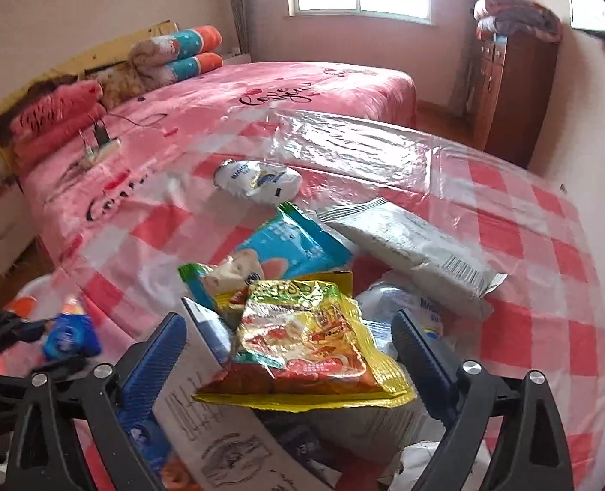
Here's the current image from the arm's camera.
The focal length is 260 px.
<question>Is pixel (257, 44) less than 100 cm out from the lens?</question>
<answer>No.</answer>
<question>From the camera's point of view, is pixel (410, 105) or pixel (244, 209) farther away?</question>
<answer>Pixel (410, 105).</answer>
<question>From where this photo was taken, how far away is pixel (448, 335)?</question>
<answer>15.9 cm.</answer>
<question>Estimate the distance that separates pixel (460, 206) and pixel (257, 44).</question>
<answer>305.1 cm.</answer>
<question>In this picture, how far from the camera is pixel (339, 423)?</question>
<answer>11.3 cm.</answer>
<question>Next, the distance between pixel (339, 423) and pixel (410, 105).</question>
<answer>149.2 cm.</answer>
<question>Taking depth into account, what's the distance between pixel (244, 209) and pixel (448, 335)?</question>
<answer>21.3 cm.</answer>
